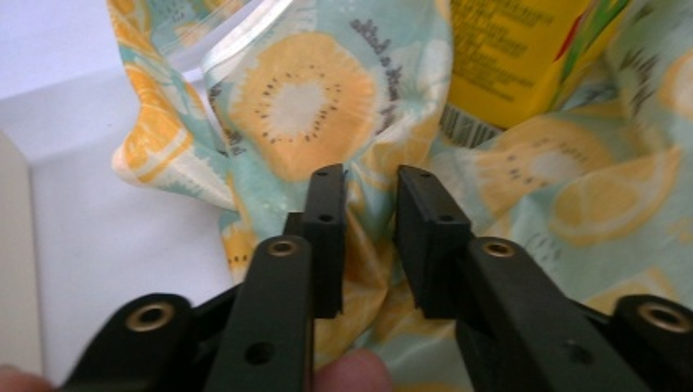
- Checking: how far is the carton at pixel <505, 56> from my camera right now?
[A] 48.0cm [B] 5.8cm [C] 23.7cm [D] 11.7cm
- [D] 11.7cm
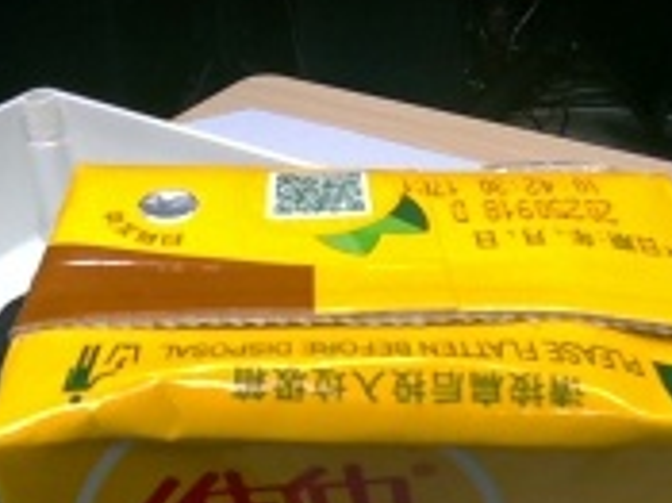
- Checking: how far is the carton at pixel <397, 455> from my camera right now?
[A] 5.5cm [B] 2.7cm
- [A] 5.5cm
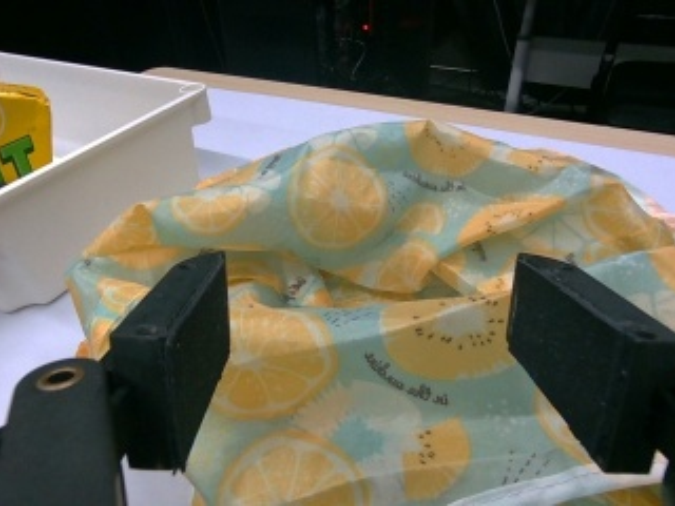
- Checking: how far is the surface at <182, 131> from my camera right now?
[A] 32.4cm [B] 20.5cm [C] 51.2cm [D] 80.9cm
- [A] 32.4cm
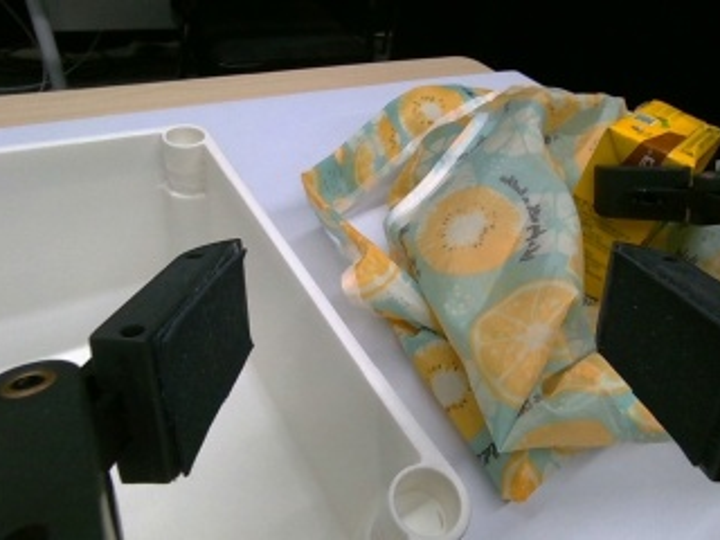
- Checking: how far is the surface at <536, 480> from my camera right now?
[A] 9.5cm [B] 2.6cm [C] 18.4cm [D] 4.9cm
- [C] 18.4cm
